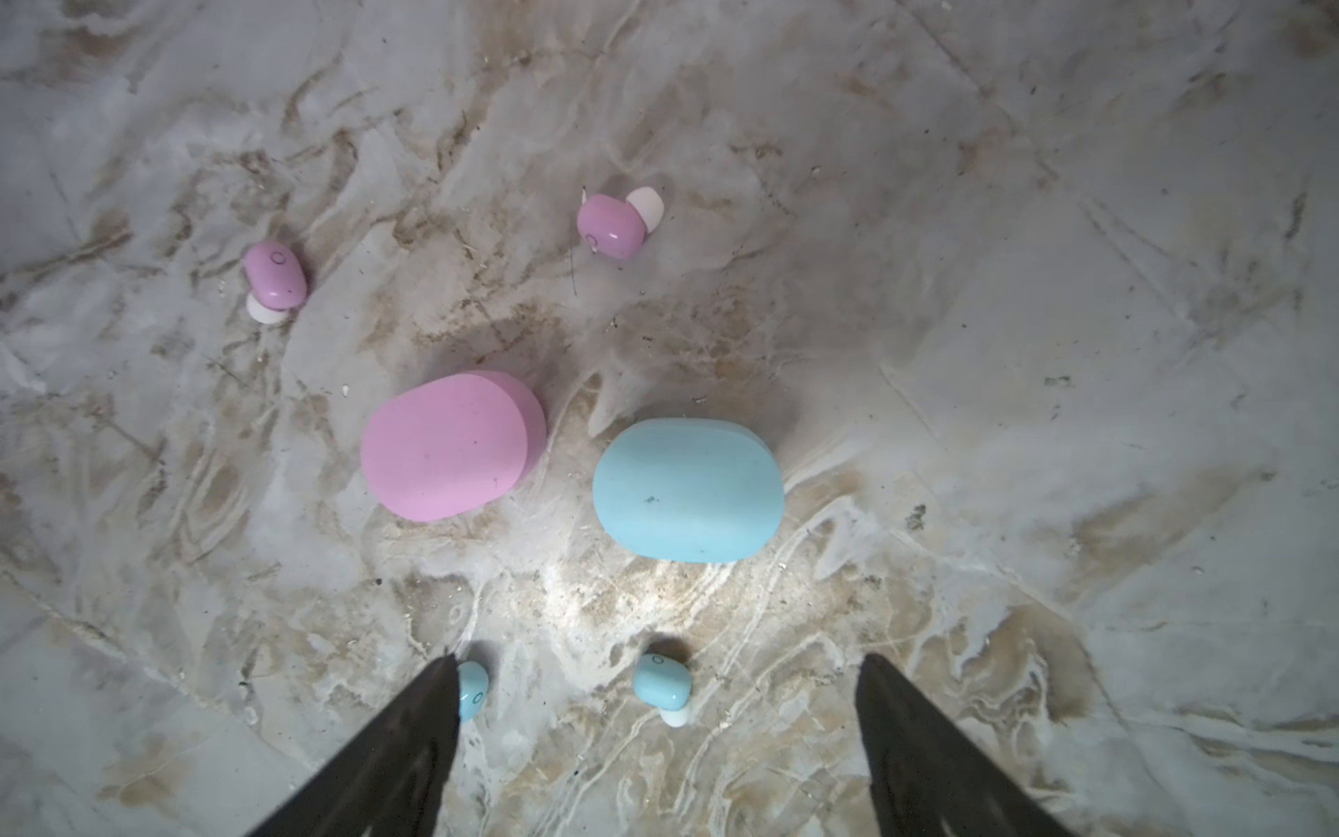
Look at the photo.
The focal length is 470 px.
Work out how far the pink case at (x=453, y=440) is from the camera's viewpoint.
about 5.8 inches
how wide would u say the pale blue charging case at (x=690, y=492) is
about 2.3 inches
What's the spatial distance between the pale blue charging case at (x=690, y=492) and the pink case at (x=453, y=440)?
about 3.0 inches
